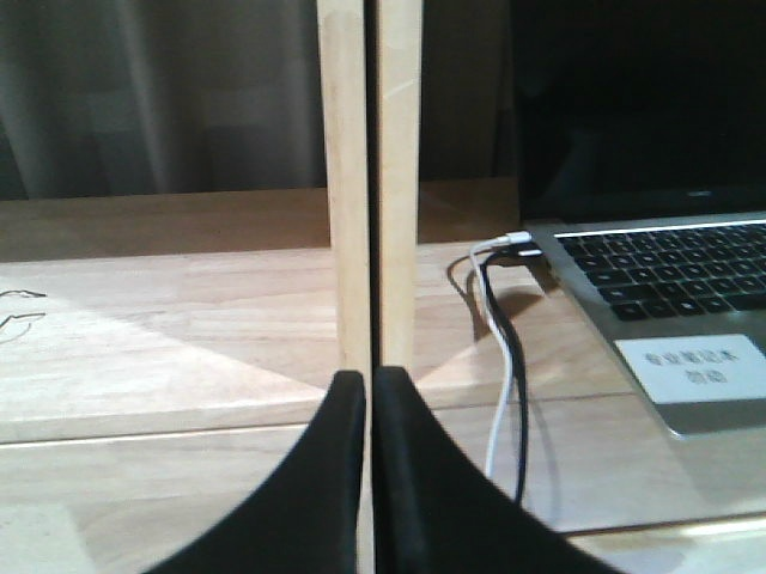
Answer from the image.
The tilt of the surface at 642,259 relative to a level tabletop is 3 deg.
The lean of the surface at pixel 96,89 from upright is 3 deg.
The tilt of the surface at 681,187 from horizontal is 71 deg.
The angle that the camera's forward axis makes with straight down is 59 deg.
